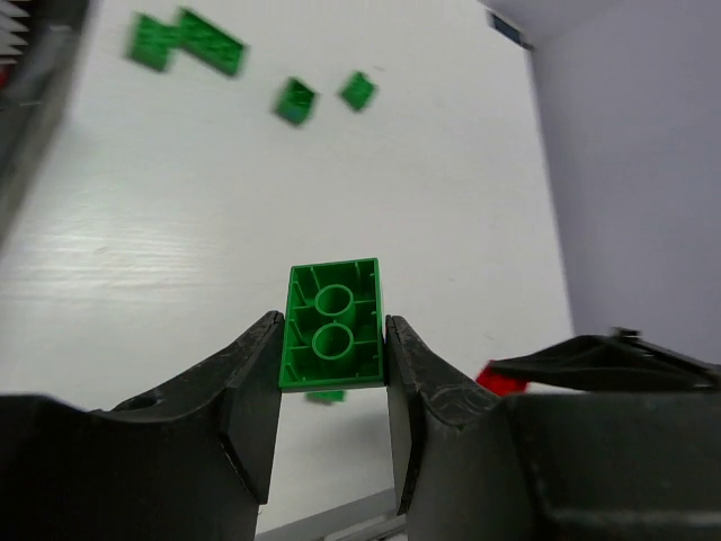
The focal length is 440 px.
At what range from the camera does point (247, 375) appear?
0.303ft

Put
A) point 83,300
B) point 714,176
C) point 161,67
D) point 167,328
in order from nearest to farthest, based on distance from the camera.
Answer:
point 83,300, point 167,328, point 161,67, point 714,176

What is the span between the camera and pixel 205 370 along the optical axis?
3.72 inches

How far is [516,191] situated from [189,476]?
0.71 metres

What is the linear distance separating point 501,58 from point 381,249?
1.577ft

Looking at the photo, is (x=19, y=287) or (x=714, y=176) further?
(x=714, y=176)

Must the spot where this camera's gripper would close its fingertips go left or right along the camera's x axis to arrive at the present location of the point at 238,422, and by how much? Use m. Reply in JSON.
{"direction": "left", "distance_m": 0.017}

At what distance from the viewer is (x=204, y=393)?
0.08m

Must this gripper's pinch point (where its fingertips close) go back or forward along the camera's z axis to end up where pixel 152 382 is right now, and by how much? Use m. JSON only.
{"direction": "forward", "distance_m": 0.178}

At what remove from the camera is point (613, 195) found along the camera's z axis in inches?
29.16

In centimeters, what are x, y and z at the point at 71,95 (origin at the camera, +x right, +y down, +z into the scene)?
(-20.0, -12.8, 31.2)

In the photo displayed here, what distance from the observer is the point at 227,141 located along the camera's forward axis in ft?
1.31

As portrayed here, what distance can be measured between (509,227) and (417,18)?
32.6 centimetres

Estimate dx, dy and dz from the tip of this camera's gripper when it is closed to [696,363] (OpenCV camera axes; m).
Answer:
(0.188, 0.030, 0.082)

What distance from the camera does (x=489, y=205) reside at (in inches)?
25.32

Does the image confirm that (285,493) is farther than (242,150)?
No

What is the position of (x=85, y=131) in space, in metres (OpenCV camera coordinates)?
(-0.200, -0.107, 0.328)

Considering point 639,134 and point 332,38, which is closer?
point 332,38

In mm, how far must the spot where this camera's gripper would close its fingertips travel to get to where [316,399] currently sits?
280

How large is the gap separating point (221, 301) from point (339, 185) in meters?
0.18

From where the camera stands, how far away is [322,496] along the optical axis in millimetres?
398

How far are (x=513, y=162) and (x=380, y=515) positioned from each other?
0.55 m

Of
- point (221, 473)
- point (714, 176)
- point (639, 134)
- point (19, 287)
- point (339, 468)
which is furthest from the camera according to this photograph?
point (639, 134)

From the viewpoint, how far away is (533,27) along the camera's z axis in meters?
0.81

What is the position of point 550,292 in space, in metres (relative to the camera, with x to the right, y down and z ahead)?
(0.319, 0.029, 0.708)

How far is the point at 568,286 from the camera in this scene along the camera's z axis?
0.79 m

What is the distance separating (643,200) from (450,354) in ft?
1.47
